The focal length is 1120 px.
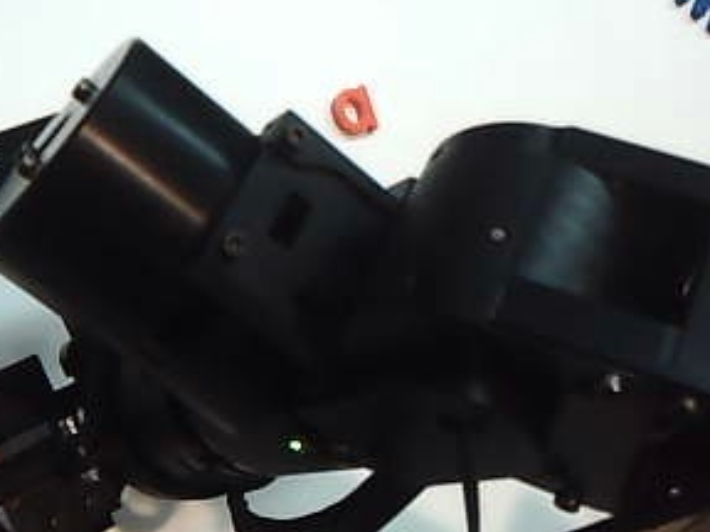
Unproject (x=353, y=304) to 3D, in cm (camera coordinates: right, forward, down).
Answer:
(0.0, 23.5, 0.8)

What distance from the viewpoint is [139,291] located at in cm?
23.2

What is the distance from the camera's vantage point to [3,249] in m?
0.230

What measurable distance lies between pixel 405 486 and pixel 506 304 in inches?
2.13

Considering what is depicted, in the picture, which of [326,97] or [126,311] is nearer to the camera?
[126,311]

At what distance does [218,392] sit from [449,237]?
0.226 feet

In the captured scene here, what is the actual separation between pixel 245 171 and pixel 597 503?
97mm

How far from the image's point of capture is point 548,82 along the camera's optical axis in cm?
61.0

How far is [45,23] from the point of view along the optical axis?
0.475 metres

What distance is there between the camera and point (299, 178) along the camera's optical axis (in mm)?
238

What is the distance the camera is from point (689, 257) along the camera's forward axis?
20.5 cm

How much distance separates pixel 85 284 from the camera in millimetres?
232

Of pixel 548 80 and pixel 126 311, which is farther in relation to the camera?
pixel 548 80

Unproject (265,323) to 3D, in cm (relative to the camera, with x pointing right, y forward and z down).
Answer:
(-1.9, 23.0, 1.2)

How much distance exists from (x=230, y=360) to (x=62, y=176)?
0.174 ft

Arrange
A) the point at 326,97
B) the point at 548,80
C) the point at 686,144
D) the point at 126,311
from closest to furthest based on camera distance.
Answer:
the point at 126,311 → the point at 326,97 → the point at 548,80 → the point at 686,144

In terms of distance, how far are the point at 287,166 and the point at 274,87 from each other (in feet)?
0.961

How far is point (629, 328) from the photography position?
0.630 ft

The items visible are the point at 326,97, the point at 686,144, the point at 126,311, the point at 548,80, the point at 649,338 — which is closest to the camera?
the point at 649,338

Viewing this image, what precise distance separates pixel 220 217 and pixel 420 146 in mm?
335

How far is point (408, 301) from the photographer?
207 mm

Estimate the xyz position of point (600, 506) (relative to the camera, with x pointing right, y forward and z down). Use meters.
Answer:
(0.045, 0.210, 0.044)

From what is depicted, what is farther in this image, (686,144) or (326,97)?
(686,144)
